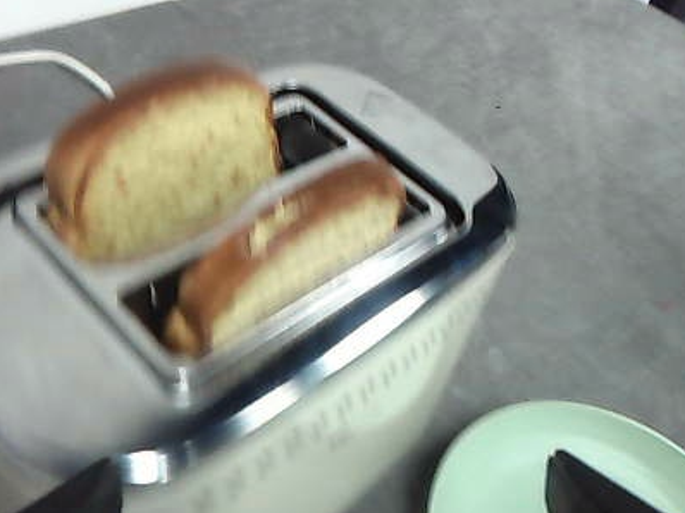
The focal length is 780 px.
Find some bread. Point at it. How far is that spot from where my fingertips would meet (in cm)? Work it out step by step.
Where the fingertips would meet: at (342, 476), depth ≈ 12.3 cm
Bread: at (164, 157), depth ≈ 30.7 cm
Ahead = object depth - fingertip depth = 30.7 - 12.3 = 18.4 cm
Right of the fingertips ≈ -6.9 cm
Down from the fingertips ≈ -8.1 cm
Total distance = √(ahead² + right² + down²) = √(18.4² + (-6.9)² + (-8.1)²) = 21.3 cm
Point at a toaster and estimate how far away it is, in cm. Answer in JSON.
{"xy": [248, 443], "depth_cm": 26.5}
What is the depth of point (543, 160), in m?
0.723
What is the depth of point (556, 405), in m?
0.493
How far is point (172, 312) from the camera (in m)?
0.279
